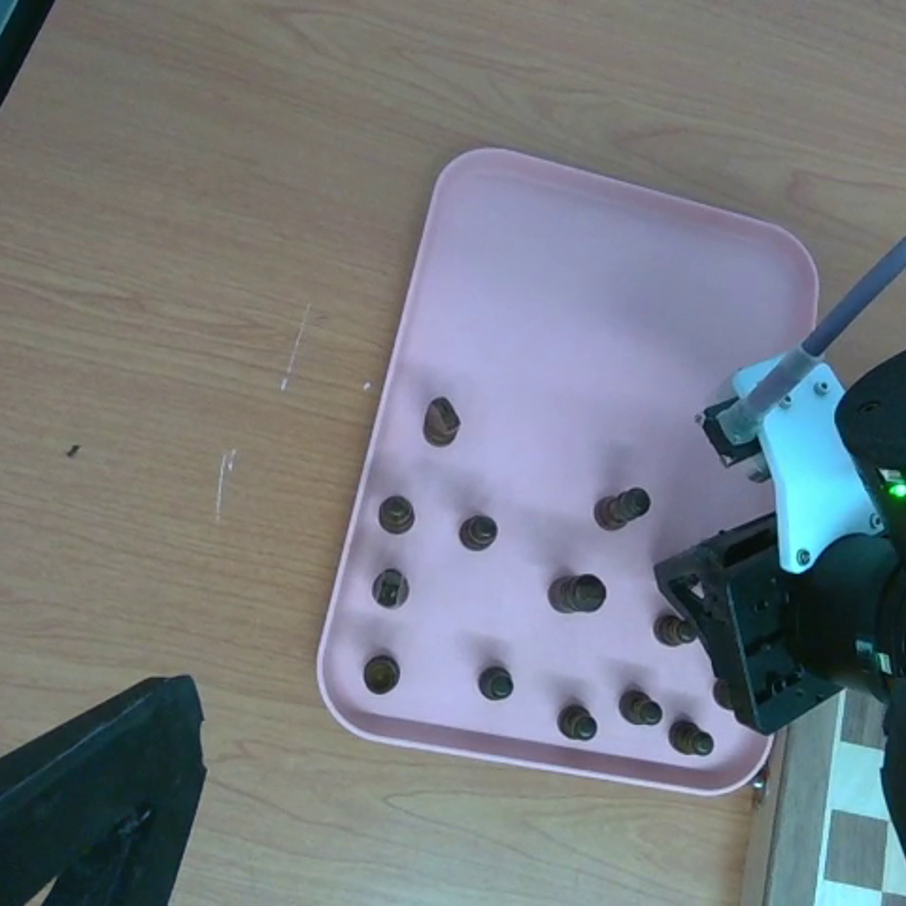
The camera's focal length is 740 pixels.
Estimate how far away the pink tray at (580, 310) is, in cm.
38.8
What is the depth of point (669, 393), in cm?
39.7
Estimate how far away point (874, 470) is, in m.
0.183
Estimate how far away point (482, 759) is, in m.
0.331
